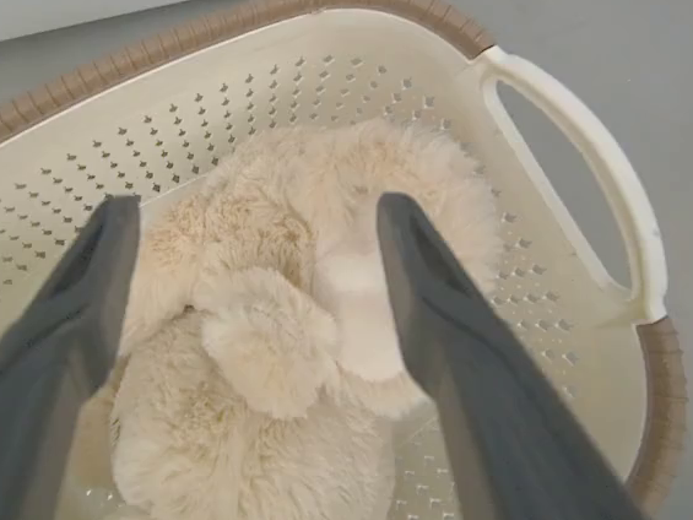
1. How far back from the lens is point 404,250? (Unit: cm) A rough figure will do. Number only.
10
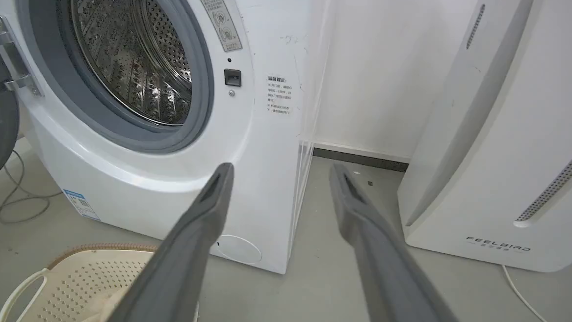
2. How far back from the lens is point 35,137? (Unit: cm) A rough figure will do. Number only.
48
